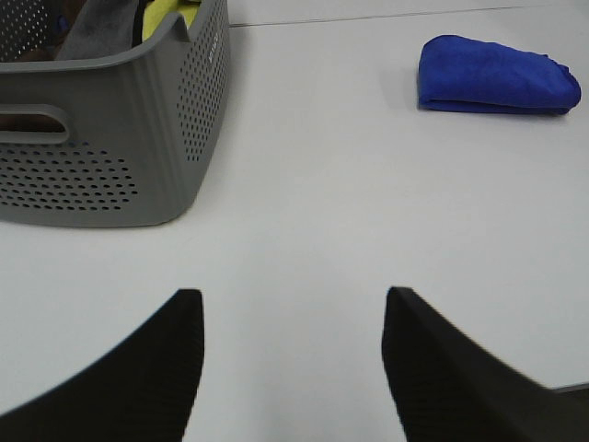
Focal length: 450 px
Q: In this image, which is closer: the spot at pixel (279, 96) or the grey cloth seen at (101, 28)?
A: the grey cloth seen at (101, 28)
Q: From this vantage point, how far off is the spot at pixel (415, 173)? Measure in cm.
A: 50.1 cm
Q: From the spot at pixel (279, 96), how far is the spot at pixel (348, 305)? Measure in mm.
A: 306 mm
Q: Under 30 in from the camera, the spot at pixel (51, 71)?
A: yes
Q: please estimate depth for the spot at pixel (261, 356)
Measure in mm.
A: 368 mm
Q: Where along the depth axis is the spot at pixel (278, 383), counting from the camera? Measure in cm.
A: 35.4 cm
